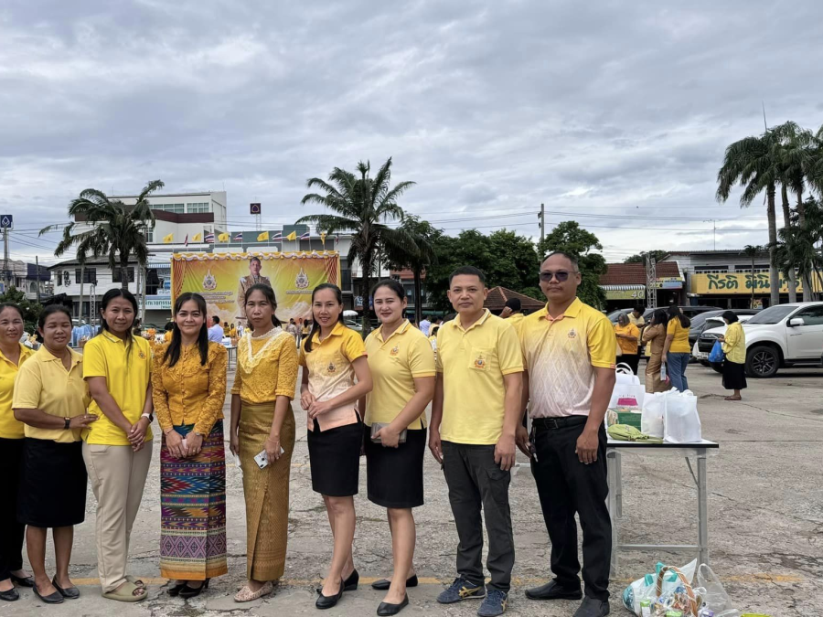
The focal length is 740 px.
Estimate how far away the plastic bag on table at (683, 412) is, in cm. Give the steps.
Edges: (685, 390), (685, 443)
Physical size ≈ 30.6 cm
Apparent size = 443 − 390 = 53 px
Distance from the camera = focal length × physical size / apparent size = 740 × 30.6 / 53 = 427.2 cm
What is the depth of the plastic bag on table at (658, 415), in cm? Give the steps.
Edges: (659, 392), (650, 439)
Physical size ≈ 27.7 cm
Apparent size = √((659 − 650)² + (439 − 392)²) = 48 px
Distance from the camera = focal length × physical size / apparent size = 740 × 27.7 / 48 = 427.0 cm
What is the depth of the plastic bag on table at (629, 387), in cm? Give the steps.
Edges: (624, 364), (624, 410)
Physical size ≈ 31.5 cm
Apparent size = 410 − 364 = 46 px
Distance from the camera = focal length × physical size / apparent size = 740 × 31.5 / 46 = 506.7 cm
